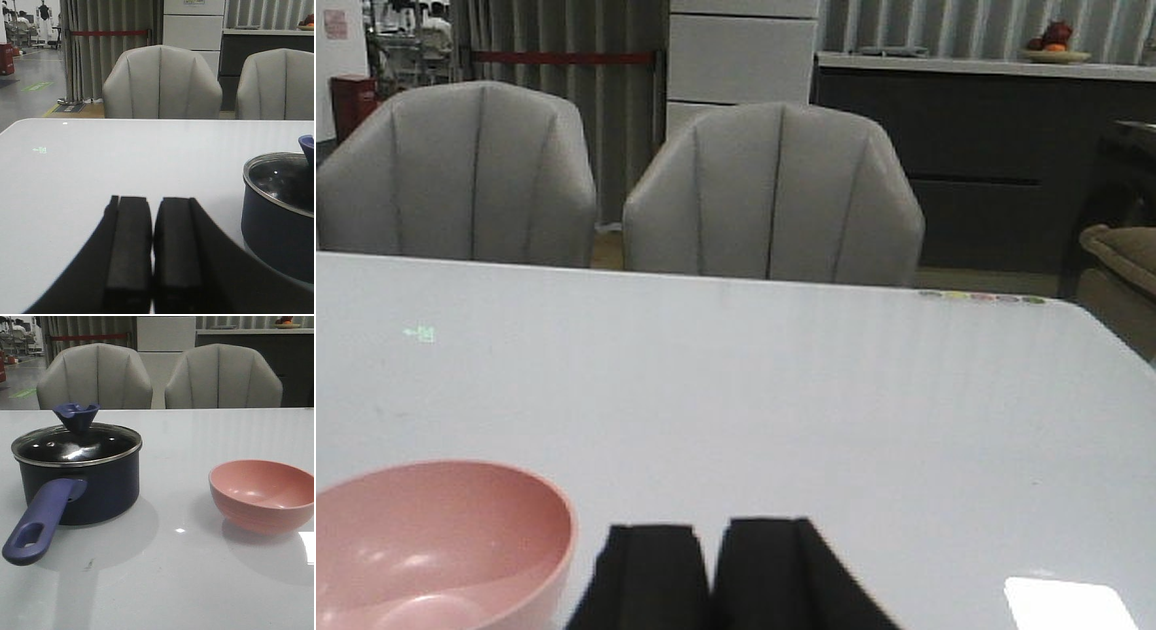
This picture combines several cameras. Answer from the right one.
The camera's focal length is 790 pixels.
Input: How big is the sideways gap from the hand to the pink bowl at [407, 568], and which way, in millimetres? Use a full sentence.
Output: Measured left/right from the fingertips, the pink bowl at [407, 568] sits 143 mm to the left.
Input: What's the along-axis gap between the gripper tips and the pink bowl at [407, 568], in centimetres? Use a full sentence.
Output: In the gripper's forward direction, the gap from the tips to the pink bowl at [407, 568] measures 23 cm.
